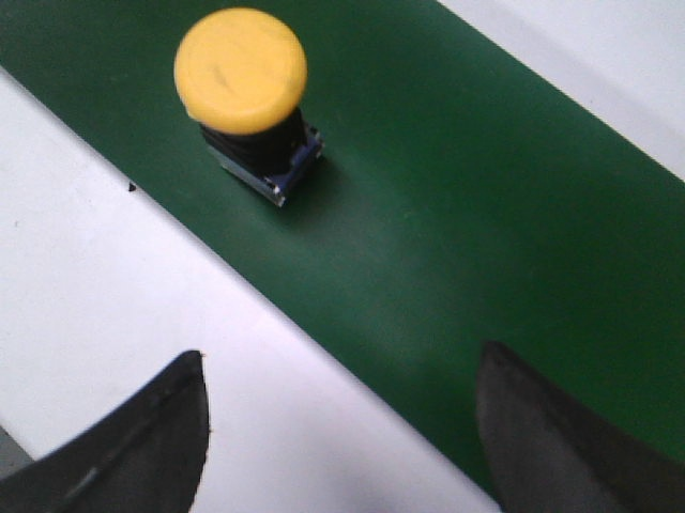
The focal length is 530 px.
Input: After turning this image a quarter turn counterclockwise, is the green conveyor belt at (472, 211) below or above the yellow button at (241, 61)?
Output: above
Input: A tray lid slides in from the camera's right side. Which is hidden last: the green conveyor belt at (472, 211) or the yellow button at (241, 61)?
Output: the yellow button
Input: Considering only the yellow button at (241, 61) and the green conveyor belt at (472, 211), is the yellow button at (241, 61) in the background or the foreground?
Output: the foreground
